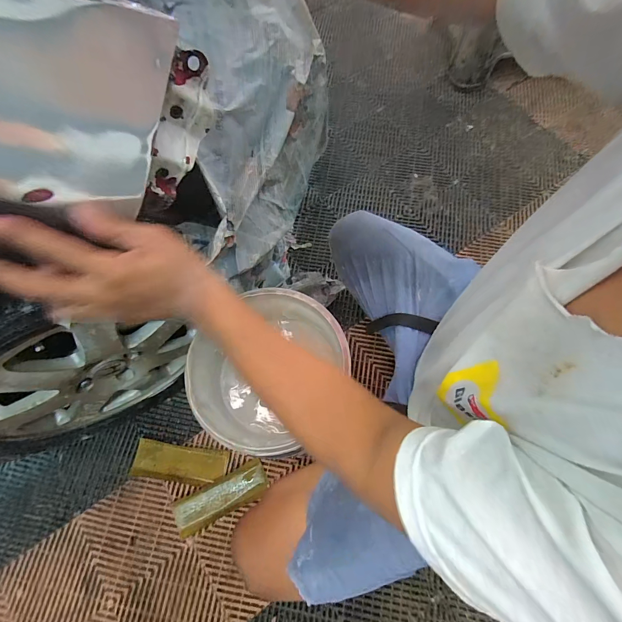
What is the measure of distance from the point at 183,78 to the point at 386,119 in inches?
41.33

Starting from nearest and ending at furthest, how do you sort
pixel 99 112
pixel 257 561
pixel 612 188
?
pixel 612 188 < pixel 99 112 < pixel 257 561

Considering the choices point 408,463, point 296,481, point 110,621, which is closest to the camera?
point 408,463

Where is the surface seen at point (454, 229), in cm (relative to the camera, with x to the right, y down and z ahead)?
(45.7, -26.0, 102.5)

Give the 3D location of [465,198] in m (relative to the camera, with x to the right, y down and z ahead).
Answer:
(0.511, -0.369, 1.060)

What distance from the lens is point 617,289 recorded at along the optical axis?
194mm

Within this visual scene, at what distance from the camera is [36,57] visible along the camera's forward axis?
0.242 m

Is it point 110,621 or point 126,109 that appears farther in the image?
point 110,621

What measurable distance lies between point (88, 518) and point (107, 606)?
190 millimetres

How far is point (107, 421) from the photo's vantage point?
76.4cm

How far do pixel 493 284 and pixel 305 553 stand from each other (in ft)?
1.393

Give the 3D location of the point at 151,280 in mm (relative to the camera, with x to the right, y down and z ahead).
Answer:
(-149, -29, 301)

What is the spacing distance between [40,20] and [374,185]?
0.977 meters

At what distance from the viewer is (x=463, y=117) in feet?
3.877

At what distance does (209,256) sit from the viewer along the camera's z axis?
49.5cm

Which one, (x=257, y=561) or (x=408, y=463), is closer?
(x=408, y=463)

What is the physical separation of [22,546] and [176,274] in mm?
932

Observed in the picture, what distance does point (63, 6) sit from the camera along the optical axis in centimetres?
23.8

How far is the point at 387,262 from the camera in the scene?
0.636m

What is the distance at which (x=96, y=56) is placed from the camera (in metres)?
0.267

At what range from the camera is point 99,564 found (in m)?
0.749

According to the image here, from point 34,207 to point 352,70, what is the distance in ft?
4.388
